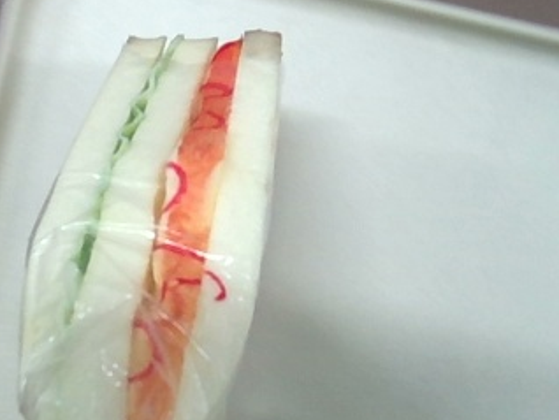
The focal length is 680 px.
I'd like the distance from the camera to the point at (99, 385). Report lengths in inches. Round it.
roughly 5 inches
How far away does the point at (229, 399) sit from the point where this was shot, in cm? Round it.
roughly 26 centimetres
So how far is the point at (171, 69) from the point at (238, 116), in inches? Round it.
roughly 1 inch
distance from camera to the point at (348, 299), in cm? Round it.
roughly 26 centimetres
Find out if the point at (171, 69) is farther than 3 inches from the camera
yes
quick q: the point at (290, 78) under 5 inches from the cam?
no
